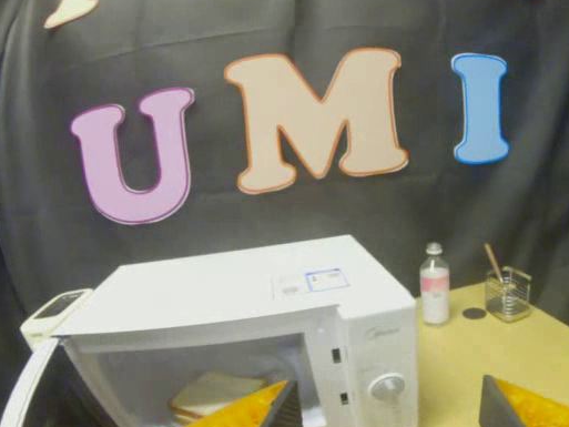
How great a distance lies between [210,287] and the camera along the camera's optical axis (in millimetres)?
436

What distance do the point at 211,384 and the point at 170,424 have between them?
0.103 meters

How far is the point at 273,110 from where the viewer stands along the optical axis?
0.691 m

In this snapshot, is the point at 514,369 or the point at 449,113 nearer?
the point at 514,369

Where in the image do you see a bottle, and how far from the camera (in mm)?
(433,285), 658 mm

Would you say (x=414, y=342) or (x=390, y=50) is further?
(x=390, y=50)

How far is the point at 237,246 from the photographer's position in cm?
75.6

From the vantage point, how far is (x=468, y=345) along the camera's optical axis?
1.851ft

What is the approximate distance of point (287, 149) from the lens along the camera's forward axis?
0.712m

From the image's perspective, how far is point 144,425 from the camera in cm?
39.1

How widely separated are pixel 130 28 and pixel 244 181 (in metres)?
0.507

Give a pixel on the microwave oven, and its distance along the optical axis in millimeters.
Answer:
(252, 318), 343 millimeters

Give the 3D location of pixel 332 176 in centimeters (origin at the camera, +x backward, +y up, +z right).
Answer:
(-72.9, 8.6, 9.7)

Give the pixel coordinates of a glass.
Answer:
(509, 294)

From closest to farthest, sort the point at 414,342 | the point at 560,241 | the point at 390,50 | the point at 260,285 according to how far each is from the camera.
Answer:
1. the point at 414,342
2. the point at 260,285
3. the point at 390,50
4. the point at 560,241

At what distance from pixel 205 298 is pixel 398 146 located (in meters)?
0.537

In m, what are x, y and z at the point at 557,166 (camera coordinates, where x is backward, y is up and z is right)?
(-0.732, 0.162, 0.712)

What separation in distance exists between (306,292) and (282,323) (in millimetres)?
59

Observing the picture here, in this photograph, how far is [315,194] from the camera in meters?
0.736

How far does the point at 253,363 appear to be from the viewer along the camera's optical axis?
0.550 meters
